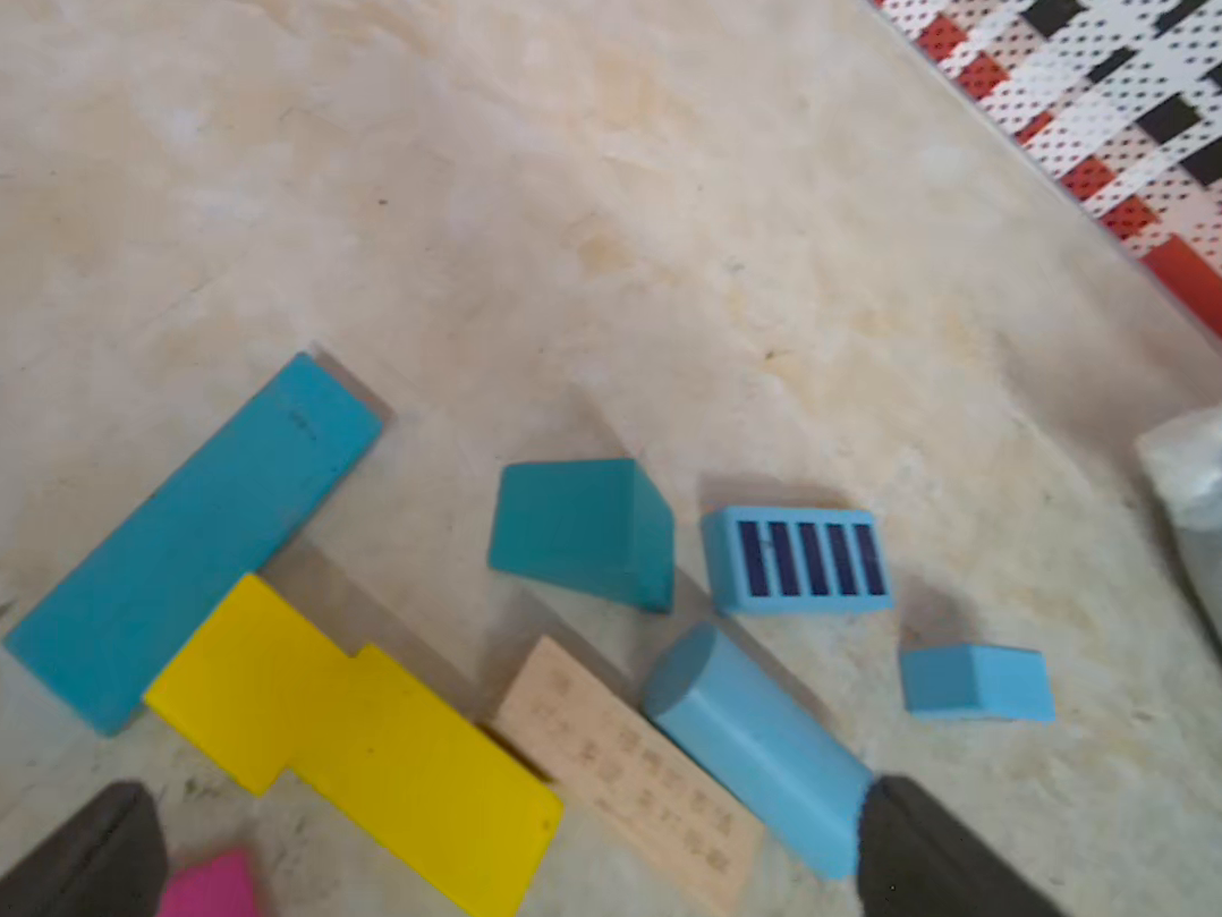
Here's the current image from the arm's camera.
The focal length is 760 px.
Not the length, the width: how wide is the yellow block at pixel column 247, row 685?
3.1 centimeters
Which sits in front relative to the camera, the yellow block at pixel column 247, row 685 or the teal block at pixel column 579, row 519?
the yellow block
